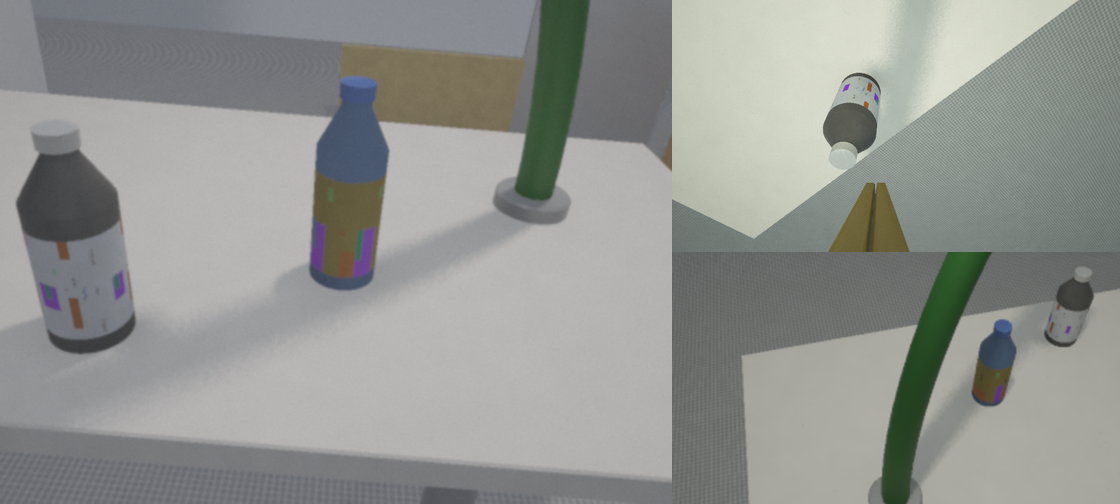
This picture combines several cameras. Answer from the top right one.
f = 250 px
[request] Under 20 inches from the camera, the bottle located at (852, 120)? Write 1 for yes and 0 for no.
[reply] 1
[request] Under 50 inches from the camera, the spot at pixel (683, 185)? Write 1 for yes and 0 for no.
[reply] 1
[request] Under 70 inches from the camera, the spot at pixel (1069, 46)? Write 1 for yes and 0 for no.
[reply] 1
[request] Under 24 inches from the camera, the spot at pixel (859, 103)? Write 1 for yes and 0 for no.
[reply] 1
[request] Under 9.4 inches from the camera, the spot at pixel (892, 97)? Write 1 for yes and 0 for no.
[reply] 0
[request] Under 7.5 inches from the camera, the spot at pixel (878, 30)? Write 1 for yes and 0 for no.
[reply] 0
